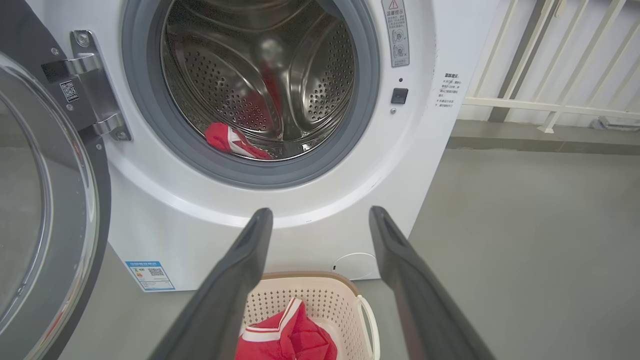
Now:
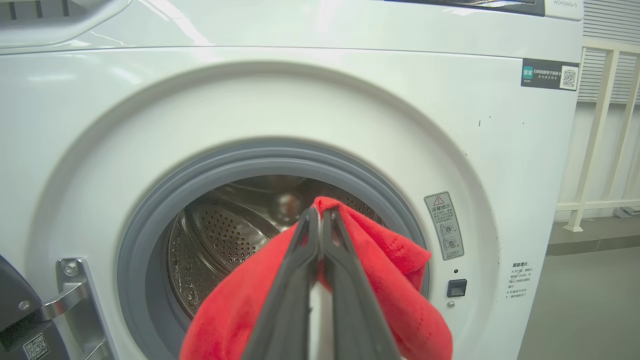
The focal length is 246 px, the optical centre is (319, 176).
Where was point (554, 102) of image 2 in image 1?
out of view
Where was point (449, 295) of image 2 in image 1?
[392, 102]
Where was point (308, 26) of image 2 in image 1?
out of view
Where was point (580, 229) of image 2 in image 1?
[551, 131]
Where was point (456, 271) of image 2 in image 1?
[401, 80]
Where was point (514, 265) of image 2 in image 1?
[446, 75]
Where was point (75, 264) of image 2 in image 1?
[86, 35]
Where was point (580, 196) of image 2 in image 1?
[563, 97]
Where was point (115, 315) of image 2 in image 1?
[125, 87]
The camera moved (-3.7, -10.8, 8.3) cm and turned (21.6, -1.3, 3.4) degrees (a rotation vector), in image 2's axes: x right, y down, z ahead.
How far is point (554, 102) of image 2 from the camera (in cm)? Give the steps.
Match in image 1: out of view, so can't triangulate
Estimated depth ≈ 21.6 cm
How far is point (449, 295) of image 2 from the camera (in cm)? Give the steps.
Match in image 1: (392, 102)
Lens distortion: small
Corrected for the turn = (392, 102) rotated by (-21.6, 1.3, -3.4) degrees = (393, 193)
Shift in y = 193 − 295 = -102 px
Pixels from centre = 193 − 176 = 17 px
Depth = (focal length × move down − pixels from centre × move ahead) ÷ shift = (246 × (-10.8) − 17 × 8.3) ÷ (-102) = (-2656.8 − 141.1) ÷ (-102) = -2797.9 ÷ (-102) = 27.4 cm
